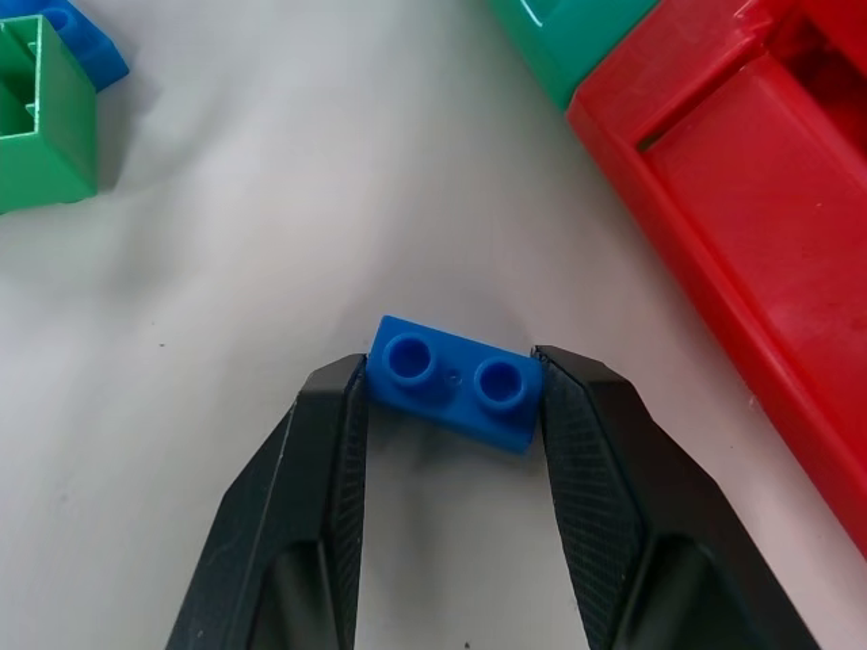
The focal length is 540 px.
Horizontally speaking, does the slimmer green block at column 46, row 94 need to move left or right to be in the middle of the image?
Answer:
right
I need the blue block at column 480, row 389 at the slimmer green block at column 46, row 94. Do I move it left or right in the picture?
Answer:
left
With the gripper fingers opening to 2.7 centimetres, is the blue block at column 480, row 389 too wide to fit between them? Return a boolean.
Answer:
false
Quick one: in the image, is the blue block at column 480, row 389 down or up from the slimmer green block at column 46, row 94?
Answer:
down
